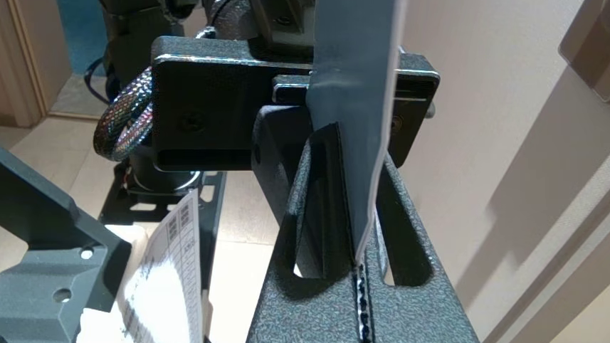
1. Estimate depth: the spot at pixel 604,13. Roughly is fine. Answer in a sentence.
The distance from the camera to the spot at pixel 604,13 is 259 mm.
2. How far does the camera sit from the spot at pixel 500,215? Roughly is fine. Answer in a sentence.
From the viewpoint of this photo, the spot at pixel 500,215 is 397 mm away.
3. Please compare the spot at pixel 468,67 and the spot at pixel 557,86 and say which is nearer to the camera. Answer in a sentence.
Comparing the spot at pixel 468,67 and the spot at pixel 557,86, the smaller distance from the camera belongs to the spot at pixel 557,86.
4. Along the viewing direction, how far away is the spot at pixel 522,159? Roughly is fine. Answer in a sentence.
The camera depth at the spot at pixel 522,159 is 368 mm.
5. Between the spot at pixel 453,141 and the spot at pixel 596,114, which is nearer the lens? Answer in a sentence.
Of the spot at pixel 596,114 and the spot at pixel 453,141, nearest the camera position is the spot at pixel 596,114.
